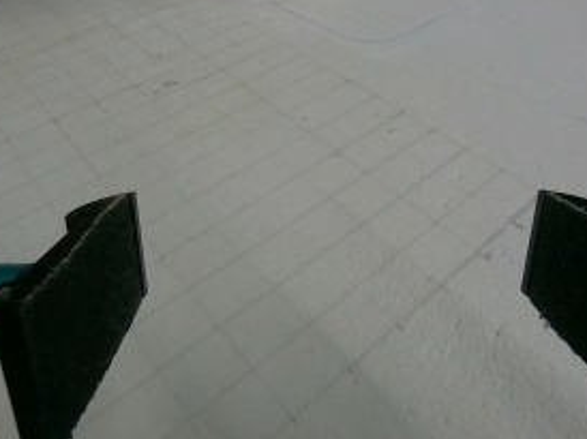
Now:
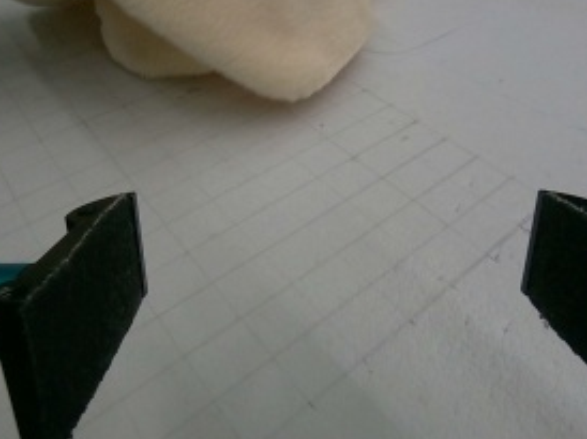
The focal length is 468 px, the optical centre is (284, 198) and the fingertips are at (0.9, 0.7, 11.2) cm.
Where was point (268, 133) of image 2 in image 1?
[248, 129]
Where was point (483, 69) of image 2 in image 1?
[471, 56]
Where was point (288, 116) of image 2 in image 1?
[268, 110]
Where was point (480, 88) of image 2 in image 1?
[469, 77]
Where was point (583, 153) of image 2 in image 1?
[576, 142]
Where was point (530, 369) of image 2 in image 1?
[524, 374]
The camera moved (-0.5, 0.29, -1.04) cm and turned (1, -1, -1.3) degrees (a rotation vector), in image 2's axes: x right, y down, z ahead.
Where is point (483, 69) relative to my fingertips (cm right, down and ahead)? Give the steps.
Match in image 1: (471, 56)
Lens distortion: small
Without the rotation = (471, 56) rotated by (-1, 1, 1.3) degrees = (483, 68)
Disparity in y = 68 - 69 = -1 px, too small to triangulate
Estimated depth ~ 28.9 cm
Right of the camera = (x - centre x) * depth / focal length = (483 - 284) * 28.9 / 468 = 12.3 cm
Down from the camera = (y - centre y) * depth / focal length = (69 - 198) * 28.9 / 468 = -8.0 cm
From the fingertips = (right, down, depth) - fingertips = (12.3, -8.0, 28.9) - (0.9, 0.7, 11.2) = (11.4, -8.7, 17.7) cm
Between the fingers? no
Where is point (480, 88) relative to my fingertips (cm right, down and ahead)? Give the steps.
Match in image 1: (469, 77)
Lens distortion: small
Without the rotation = (469, 77) rotated by (-1, 1, 1.3) degrees = (480, 89)
Disparity in y = 89 - 88 = 1 px, too small to triangulate
Estimated depth ~ 27.4 cm
Right of the camera = (x - centre x) * depth / focal length = (480 - 284) * 27.4 / 468 = 11.5 cm
Down from the camera = (y - centre y) * depth / focal length = (88 - 198) * 27.4 / 468 = -6.4 cm
From the fingertips = (right, down, depth) - fingertips = (11.5, -6.4, 27.4) - (0.9, 0.7, 11.2) = (10.6, -7.1, 16.2) cm
Between the fingers? no
